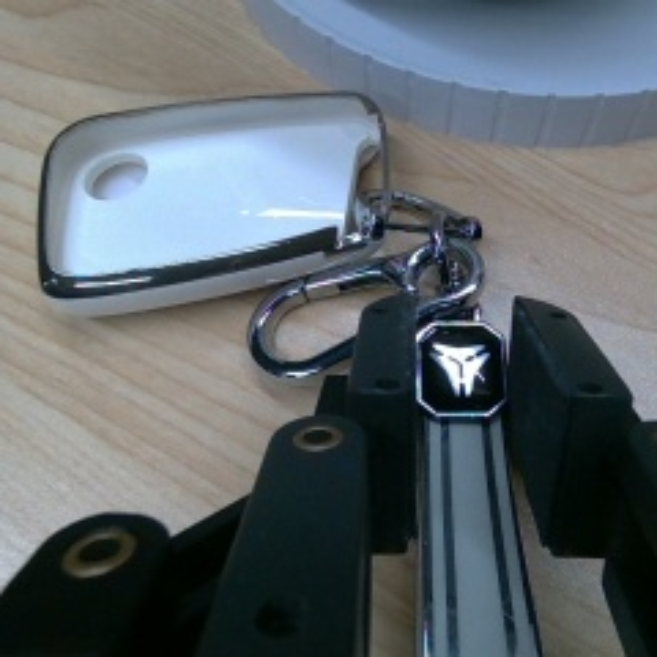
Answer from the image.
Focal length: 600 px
How far is the black emblem tag @ (461, 373) from the metal clip @ (305, 327)? (in inches)

Estimated: 1.4 inches.

Pick the nearer of the metal clip and the black emblem tag.

The nearer one is the black emblem tag.

Estimate how far from the lens the white key fob is. (in inches)

The depth is 4.6 inches.

